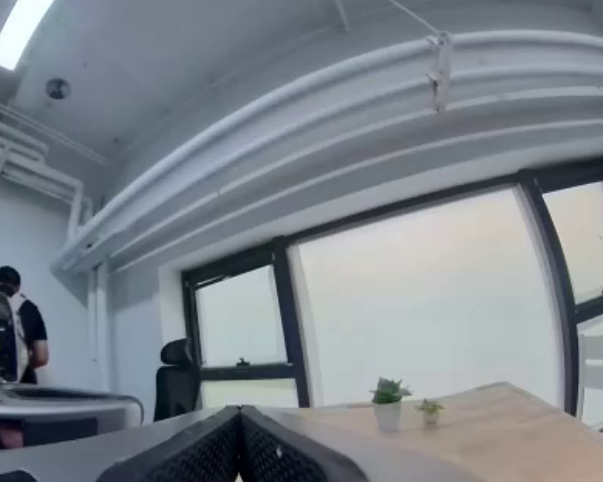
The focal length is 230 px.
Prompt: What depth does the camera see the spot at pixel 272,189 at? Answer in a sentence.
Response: The camera is separated from the spot at pixel 272,189 by 4.7 feet.

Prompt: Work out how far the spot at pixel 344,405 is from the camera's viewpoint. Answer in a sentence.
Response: The spot at pixel 344,405 lies at roughly 3.1 feet from the camera.

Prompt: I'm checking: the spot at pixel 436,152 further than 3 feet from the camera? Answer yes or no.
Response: yes

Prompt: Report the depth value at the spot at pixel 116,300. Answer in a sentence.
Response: The distance from the camera to the spot at pixel 116,300 is 5.5 feet.

